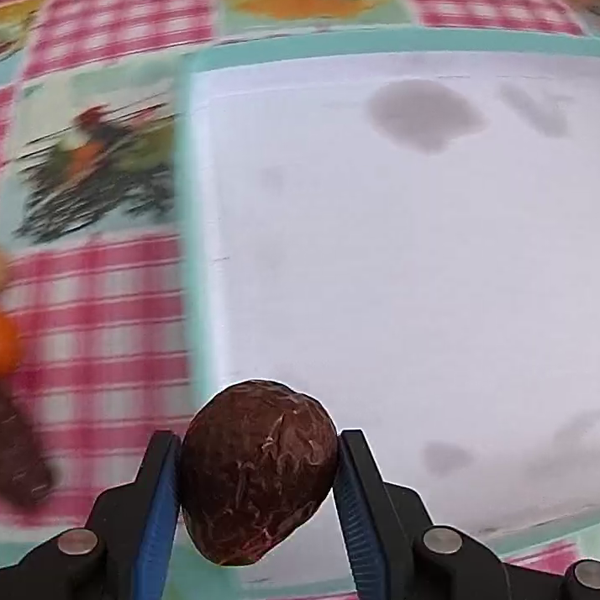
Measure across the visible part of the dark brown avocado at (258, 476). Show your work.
Physical size ≈ 3.4 cm
Endpoints: (201, 407), (300, 526)
Size in pixels = sqrt((300 - 201)^2 + (526 - 407)^2) = 155 px
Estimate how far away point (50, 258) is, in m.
0.222
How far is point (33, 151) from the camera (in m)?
0.250
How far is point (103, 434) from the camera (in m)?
0.188
